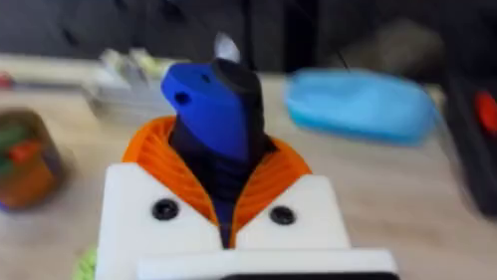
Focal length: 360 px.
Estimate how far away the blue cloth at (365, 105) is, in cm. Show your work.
Physical span ≈ 23.5 cm
Edge pixels: (288, 91), (435, 118)
Span in the image = √((435 − 288)² + (118 − 91)²) = 149 px
Distance from the camera = focal length × physical span / span in the image = 360 × 23.5 / 149 = 56.8 cm
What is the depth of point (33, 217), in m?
0.553
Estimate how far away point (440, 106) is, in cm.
66.2
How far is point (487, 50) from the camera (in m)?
2.169
